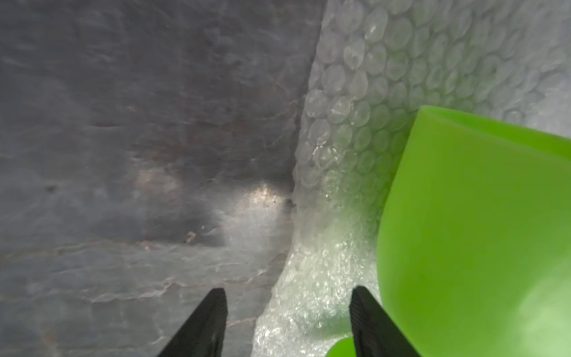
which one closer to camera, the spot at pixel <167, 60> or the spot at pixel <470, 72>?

Closer: the spot at pixel <167, 60>

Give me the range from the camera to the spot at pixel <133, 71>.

The camera is 7.1cm from the spot at pixel <133, 71>.

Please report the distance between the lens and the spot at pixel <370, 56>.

Estimated at 8.8cm.

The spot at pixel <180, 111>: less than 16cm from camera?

Yes

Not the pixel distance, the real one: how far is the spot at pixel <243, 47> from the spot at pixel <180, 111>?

Somewhere around 3.0cm.

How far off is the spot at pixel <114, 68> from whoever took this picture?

It's about 7.0cm away.

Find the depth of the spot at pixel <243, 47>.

Depth: 7.6cm.

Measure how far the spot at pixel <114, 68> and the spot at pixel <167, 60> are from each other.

~1.6cm

